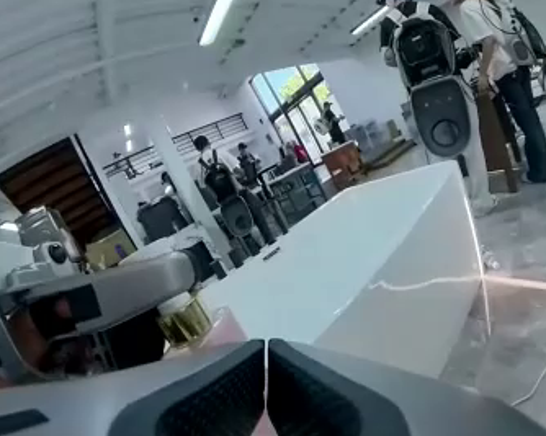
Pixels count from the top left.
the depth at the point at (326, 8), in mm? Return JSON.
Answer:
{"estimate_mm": 3156}
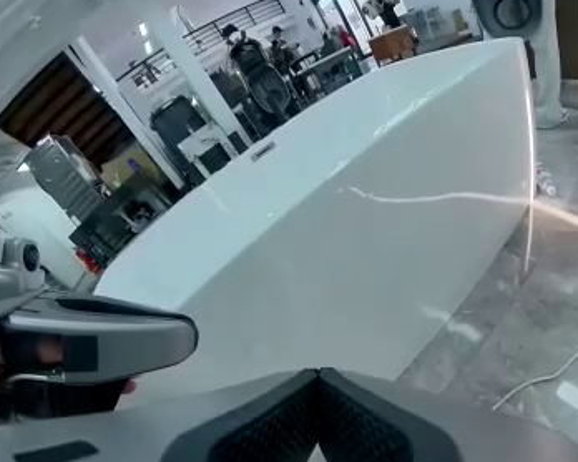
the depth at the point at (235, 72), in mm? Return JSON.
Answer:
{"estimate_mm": 2256}
